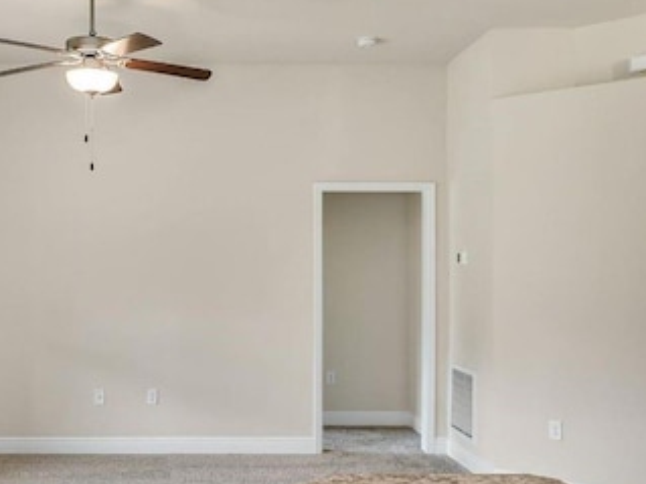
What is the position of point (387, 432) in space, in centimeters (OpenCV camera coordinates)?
(54, 167, 647)

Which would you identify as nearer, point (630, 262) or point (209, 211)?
point (630, 262)

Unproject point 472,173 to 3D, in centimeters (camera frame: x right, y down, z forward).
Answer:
(101, -47, 534)

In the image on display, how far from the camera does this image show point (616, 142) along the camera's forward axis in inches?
179

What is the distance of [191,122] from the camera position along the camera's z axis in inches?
218

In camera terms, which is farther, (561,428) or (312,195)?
(312,195)

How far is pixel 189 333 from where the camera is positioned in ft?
18.0

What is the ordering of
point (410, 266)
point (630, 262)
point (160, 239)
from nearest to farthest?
1. point (630, 262)
2. point (160, 239)
3. point (410, 266)

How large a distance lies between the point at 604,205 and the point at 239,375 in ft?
8.98

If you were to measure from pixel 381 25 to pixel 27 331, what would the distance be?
3.35m

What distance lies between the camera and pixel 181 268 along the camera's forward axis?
5485 mm

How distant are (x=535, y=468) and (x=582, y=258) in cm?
134

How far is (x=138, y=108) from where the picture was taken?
546 cm

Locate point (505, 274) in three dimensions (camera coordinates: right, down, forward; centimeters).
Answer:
(114, 22, 492)

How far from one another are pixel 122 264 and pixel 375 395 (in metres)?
2.71

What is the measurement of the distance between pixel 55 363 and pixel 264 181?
83.9 inches

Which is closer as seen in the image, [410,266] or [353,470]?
[353,470]

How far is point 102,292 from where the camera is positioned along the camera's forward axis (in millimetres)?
5384

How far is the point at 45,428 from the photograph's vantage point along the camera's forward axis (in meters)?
5.27

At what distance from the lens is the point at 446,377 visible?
5749 millimetres

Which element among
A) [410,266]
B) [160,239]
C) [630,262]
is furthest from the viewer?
[410,266]

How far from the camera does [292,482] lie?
191 inches

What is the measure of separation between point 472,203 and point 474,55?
101 centimetres
